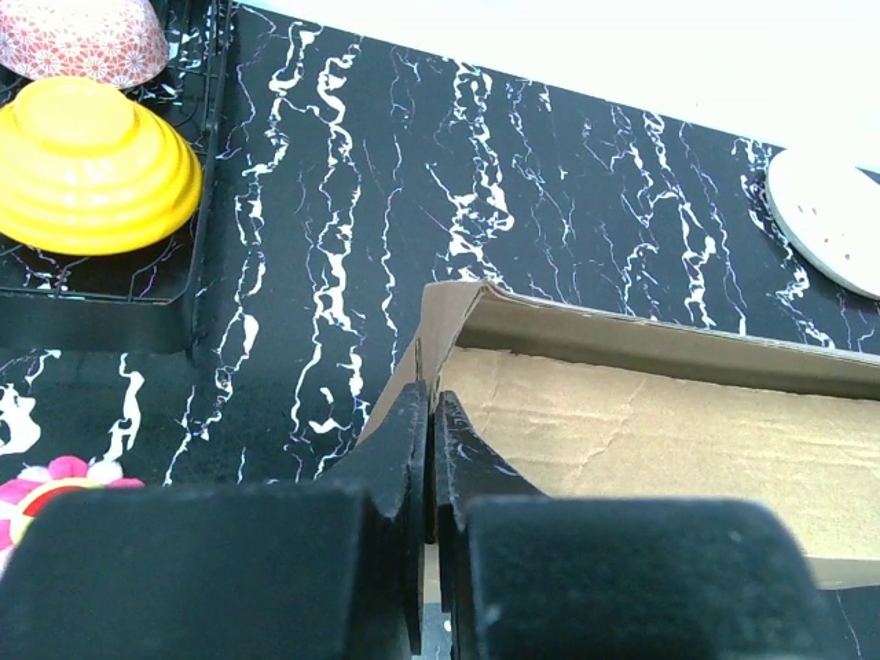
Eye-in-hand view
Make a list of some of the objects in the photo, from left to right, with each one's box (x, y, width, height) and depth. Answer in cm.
- yellow bowl: [0, 77, 202, 179], 28.8 cm
- black dish rack: [0, 0, 231, 353], 30.6 cm
- pink patterned bowl: [0, 0, 169, 89], 35.9 cm
- pink flower toy: [0, 456, 144, 119], 24.9 cm
- white plate: [766, 148, 114, 152], 58.7 cm

